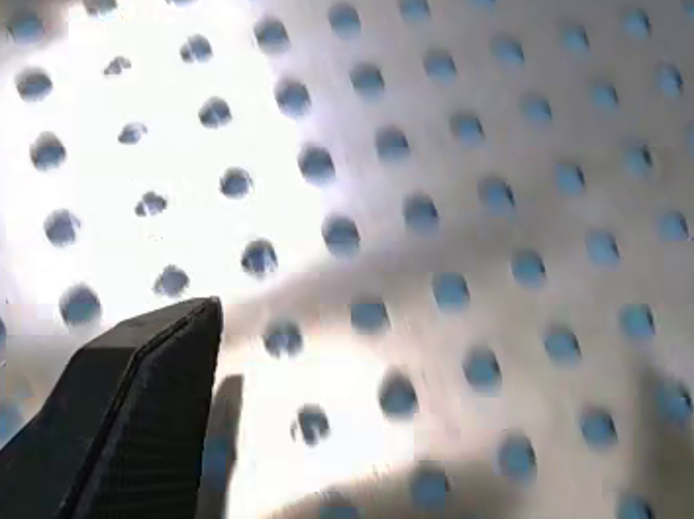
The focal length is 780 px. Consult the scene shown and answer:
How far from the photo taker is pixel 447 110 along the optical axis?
139mm

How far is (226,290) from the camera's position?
12.3 centimetres

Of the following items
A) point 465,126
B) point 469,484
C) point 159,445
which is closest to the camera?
point 159,445

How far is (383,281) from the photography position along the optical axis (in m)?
0.125

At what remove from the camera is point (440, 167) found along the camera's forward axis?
5.29 inches

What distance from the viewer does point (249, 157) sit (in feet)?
0.433

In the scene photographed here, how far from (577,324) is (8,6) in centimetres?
11.4

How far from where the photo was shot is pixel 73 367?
7.7 cm

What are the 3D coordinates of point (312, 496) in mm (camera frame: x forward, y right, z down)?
(110, -5, 34)

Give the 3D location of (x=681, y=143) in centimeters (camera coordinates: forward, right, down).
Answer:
(14.1, 6.2, -2.1)

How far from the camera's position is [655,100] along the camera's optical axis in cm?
14.4

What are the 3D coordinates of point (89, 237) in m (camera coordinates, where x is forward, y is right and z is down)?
(0.124, -0.041, -0.003)

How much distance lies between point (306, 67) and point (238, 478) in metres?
0.073

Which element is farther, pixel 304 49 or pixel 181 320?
pixel 304 49

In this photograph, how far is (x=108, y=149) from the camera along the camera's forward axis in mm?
130

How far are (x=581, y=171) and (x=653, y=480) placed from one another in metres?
0.054

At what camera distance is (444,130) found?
13.8 cm

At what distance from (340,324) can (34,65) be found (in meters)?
0.071

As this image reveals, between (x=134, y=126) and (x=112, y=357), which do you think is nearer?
(x=112, y=357)

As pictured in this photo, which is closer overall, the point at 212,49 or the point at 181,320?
the point at 181,320

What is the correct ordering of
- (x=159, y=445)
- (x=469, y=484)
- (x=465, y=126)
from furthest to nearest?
(x=465, y=126) → (x=469, y=484) → (x=159, y=445)

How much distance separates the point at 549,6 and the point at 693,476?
0.300ft

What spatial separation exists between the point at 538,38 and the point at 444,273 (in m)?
0.054
